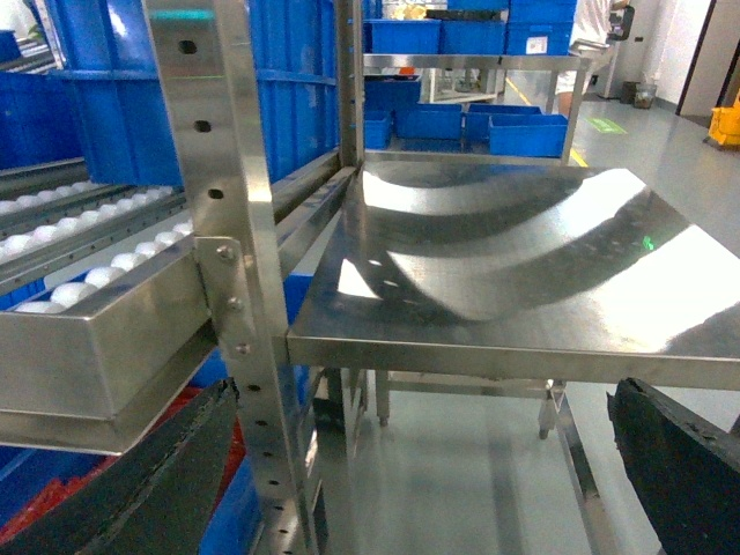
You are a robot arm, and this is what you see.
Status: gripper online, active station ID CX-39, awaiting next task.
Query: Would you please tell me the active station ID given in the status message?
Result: The active station ID is CX-39.
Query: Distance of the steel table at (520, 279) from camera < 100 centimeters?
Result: yes
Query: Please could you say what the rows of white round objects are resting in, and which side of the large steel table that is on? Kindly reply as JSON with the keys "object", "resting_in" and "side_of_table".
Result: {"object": "white round objects", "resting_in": "metal rack", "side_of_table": "left"}
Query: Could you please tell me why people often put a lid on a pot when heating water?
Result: A lid keeps the heat in, so the water boils sooner.
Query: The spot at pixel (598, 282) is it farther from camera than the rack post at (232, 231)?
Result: yes
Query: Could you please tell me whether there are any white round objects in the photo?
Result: Yes, there are rows of white round objects on the left.
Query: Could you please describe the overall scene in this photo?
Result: The photo shows an indoor work area with a shiny steel table in the middle and a metal rack holding rows of white round objects on the left. Blue containers are stacked in the background, and two dark gripper fingers reach in from the lower left and right edges.
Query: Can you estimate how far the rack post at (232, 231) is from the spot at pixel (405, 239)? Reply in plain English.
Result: It comes to 34.3 centimeters.
